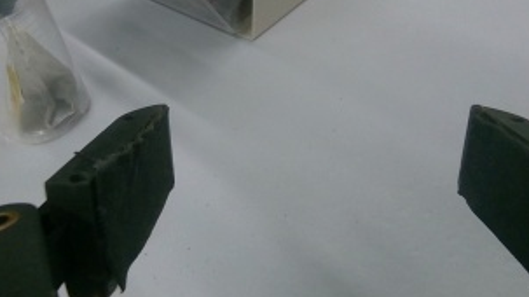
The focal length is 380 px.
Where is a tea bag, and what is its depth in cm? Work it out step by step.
Position in the image: (42, 84)
Edges: (9, 80), (74, 77)
Size in pixels = sqrt((74 - 9)**2 + (80 - 77)**2) = 65 px
True size ~ 3.2 cm
Depth = focal length * true size / size in pixels = 380 * 3.2 / 65 = 18.7 cm
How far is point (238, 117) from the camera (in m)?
0.21
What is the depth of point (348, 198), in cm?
17.6
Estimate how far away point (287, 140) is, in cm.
20.0
